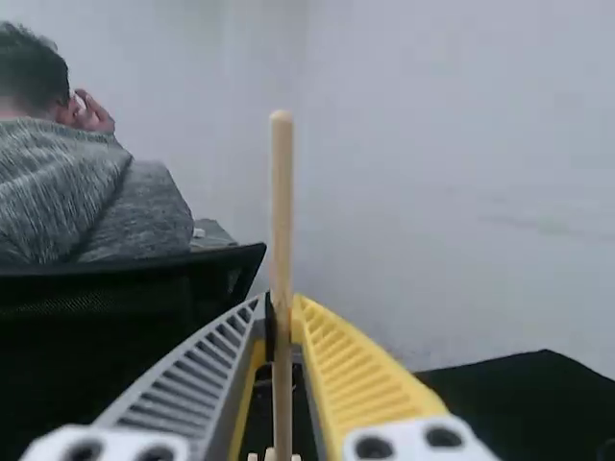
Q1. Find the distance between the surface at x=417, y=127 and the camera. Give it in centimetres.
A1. 87.0 cm

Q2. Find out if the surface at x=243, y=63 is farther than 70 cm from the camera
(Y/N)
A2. Y

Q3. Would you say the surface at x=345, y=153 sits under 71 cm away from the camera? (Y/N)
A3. N

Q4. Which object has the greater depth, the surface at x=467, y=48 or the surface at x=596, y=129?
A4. the surface at x=467, y=48

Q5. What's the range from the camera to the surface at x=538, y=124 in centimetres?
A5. 68.4 cm

